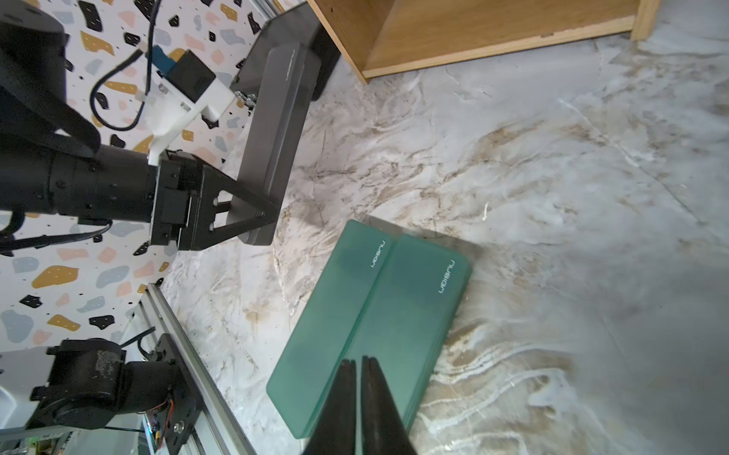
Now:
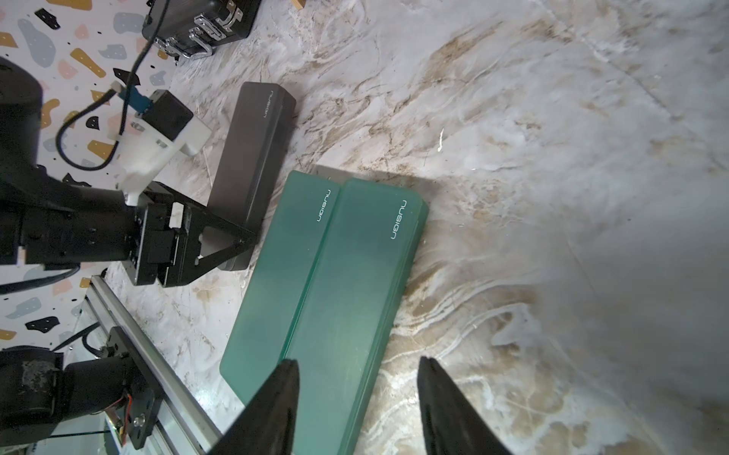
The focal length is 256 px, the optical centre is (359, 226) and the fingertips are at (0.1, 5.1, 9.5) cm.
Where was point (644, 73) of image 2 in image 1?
[671, 181]
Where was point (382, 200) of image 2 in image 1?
[431, 256]
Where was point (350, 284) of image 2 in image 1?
[397, 328]
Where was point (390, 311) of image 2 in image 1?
[433, 358]
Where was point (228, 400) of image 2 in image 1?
[266, 420]
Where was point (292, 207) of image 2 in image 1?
[347, 250]
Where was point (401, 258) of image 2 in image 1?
[447, 310]
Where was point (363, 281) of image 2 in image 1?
[410, 326]
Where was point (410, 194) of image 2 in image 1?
[457, 254]
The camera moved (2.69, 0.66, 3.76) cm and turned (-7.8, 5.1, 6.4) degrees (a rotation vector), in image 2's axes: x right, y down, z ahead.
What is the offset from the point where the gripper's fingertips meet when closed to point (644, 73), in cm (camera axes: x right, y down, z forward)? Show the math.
In image 1: (671, 181)
Lens distortion: small, but non-square pixels can throw off triangulation
Depth by eye ≈ 14.7 cm
Right of the camera ≈ 16.4 cm
Down from the camera ≈ -8.2 cm
Offset = (right, down, depth) − fingertips = (16.4, -8.2, 14.7) − (0.1, 5.1, 9.5) = (16.3, -13.3, 5.2) cm
Between the fingers? no
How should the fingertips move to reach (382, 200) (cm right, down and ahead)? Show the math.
In image 1: (431, 256)
Lens distortion: small
Corrected for the turn = (431, 256) rotated by (7.8, -5.1, -6.4) degrees = (408, 214)
Disparity in x = 408 − 382 = 26 px
Pixels from centre = 408 − 359 = 49 px
Depth = (focal length × move right − pixels from centre × move ahead) / disparity = (256 × 2.69 − 49 × 3.76) / 26 = (688.64 − 184.24) / 26 = 504.4 / 26 = 19.4 cm
Right of the camera = (x − centre x) × depth / focal length = (382 − 359) × 19.4 / 256 = 1.7 cm
Down from the camera = (y − centre y) × depth / focal length = (200 − 226) × 19.4 / 256 = -2.0 cm
Offset = (right, down, depth) − fingertips = (1.7, -2.0, 19.4) − (0.1, 5.1, 9.5) = (1.6, -7.1, 9.9) cm
Between the fingers? no
